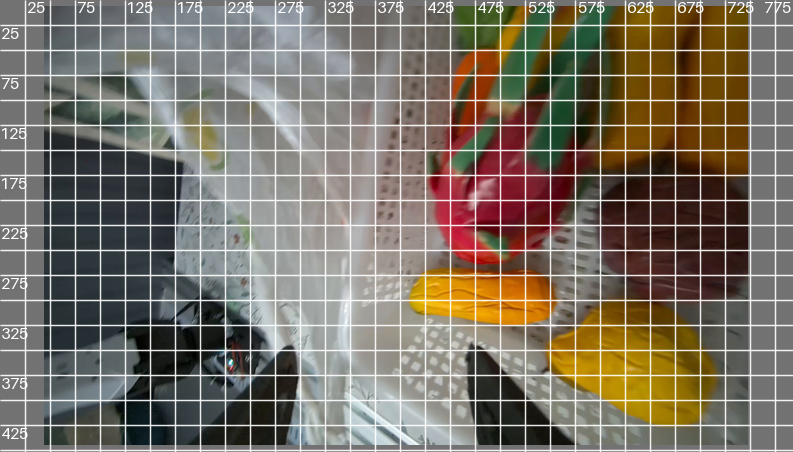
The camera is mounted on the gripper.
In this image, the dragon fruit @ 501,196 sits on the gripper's right.
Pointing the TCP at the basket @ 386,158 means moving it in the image up.
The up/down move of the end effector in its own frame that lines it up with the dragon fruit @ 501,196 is 0.032 m up.
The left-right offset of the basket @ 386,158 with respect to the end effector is 0.005 m to the right.
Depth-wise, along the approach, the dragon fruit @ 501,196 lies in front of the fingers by 0.079 m.
